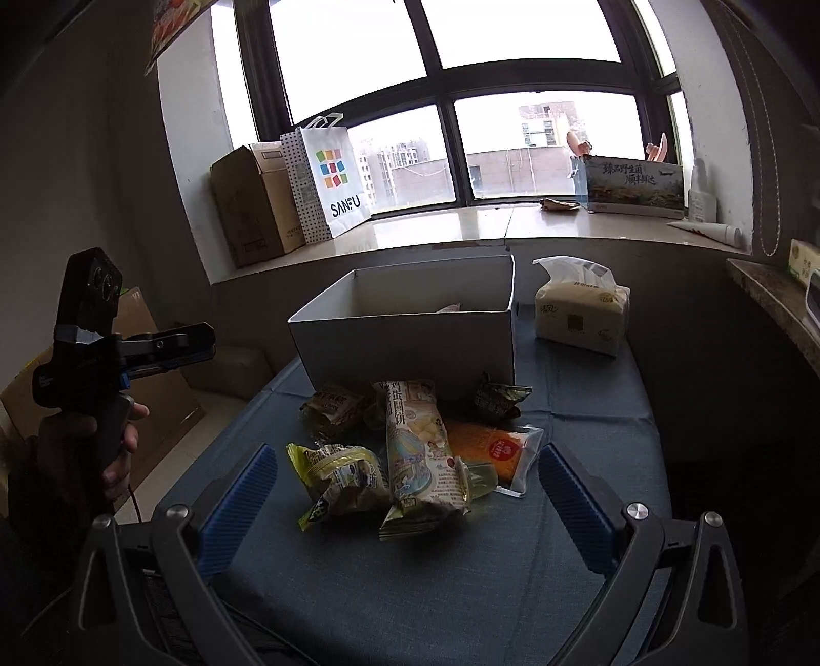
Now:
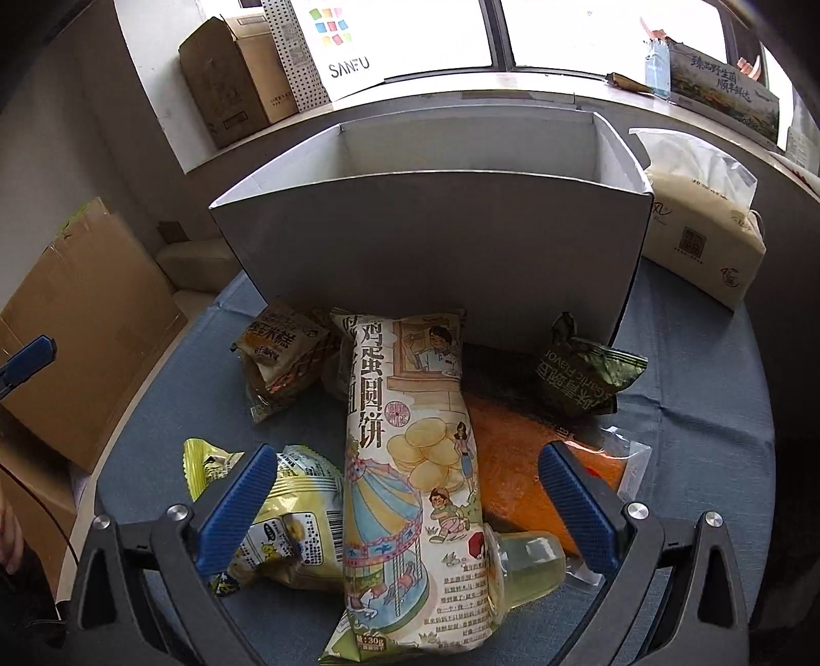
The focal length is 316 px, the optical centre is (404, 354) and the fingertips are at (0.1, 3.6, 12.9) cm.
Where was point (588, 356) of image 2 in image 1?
[497, 389]
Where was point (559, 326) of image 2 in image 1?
[482, 378]
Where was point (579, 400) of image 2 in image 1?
[497, 411]
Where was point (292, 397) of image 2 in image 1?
[343, 432]
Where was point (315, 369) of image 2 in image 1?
[359, 415]
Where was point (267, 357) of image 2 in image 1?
[330, 408]
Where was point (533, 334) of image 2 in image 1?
[472, 387]
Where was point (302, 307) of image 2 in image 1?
[344, 385]
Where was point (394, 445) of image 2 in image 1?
[410, 424]
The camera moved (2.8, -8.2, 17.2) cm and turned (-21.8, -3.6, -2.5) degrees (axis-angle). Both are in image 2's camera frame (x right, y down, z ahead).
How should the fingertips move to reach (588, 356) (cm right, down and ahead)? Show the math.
Match in image 1: (497, 389)
Lens distortion: large, but it has little effect on this depth
Without the rotation = (497, 389) rotated by (21.8, 3.6, 2.5) degrees = (523, 271)
Parallax in y = 271 - 356 = -85 px
Pixels from centre = 271 - 354 = -83 px
Depth = (focal length * move down - pixels from centre * move ahead) / parallax = (316 * (-8.2) - (-83) * 17.2) / (-85) = (-2591.2 - (-1427.6)) / (-85) = -1163.6 / (-85) = 13.7 cm
Right of the camera ~ 9.1 cm
Down from the camera ~ 0.1 cm
From the fingertips = (right, down, depth) - fingertips = (9.1, 0.1, 13.7) - (0.1, 3.6, 12.9) = (9.0, -3.5, 0.8) cm
Between the fingers? no
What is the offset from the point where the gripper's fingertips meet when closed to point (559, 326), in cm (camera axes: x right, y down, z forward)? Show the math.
Match in image 1: (482, 378)
Lens distortion: too large to triangulate
Depth by eye ~ 14.8 cm
Right of the camera ~ 8.0 cm
Down from the camera ~ -1.5 cm
From the fingertips = (right, down, depth) - fingertips = (8.0, -1.5, 14.8) - (0.1, 3.6, 12.9) = (7.9, -5.1, 1.9) cm
Between the fingers? no
